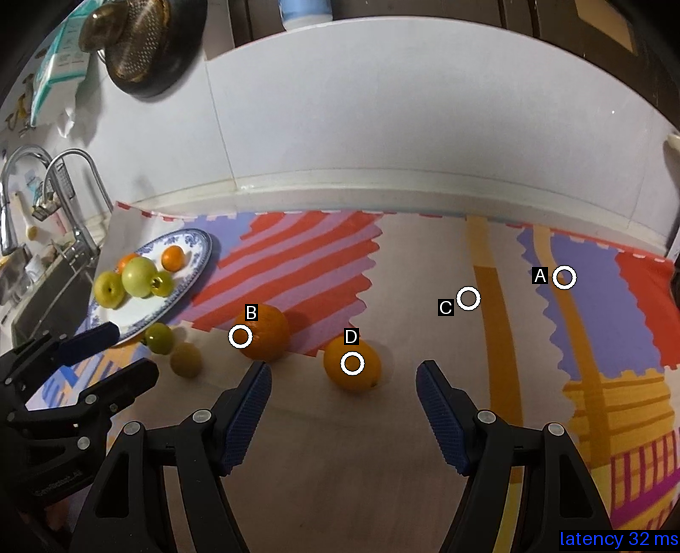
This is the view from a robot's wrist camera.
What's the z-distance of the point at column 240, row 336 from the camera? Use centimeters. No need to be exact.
That's 17 cm.
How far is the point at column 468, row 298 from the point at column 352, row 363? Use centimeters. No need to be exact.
12 cm or so.
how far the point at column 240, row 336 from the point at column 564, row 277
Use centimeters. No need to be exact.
Around 31 cm, point to point.
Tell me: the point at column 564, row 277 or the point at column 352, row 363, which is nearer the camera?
Pretty sure it's the point at column 352, row 363.
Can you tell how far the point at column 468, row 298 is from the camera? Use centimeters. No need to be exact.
Roughly 21 cm from the viewpoint.
